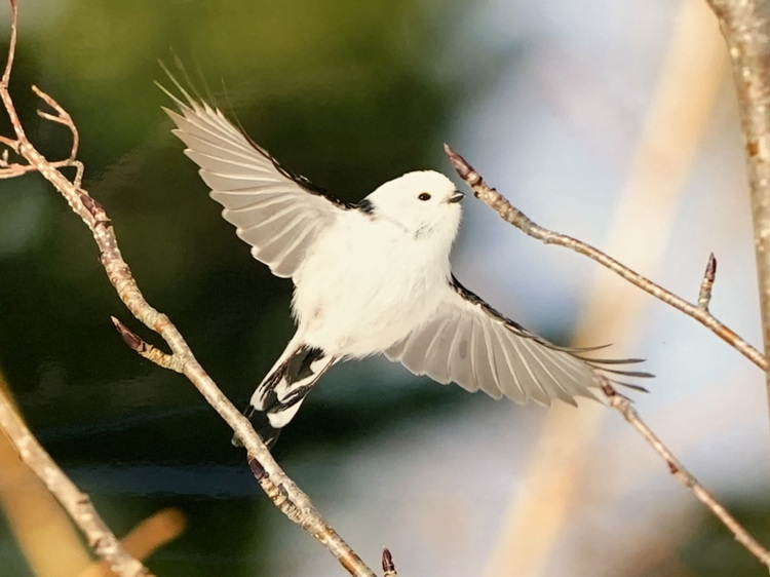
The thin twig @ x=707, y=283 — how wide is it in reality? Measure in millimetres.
The thin twig @ x=707, y=283: about 3 millimetres.
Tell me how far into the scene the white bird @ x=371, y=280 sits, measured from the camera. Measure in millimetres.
362 millimetres from the camera.
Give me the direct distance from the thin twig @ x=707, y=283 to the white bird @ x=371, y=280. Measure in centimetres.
It comes to 10 centimetres.
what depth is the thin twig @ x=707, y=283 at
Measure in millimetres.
That's 327 millimetres.
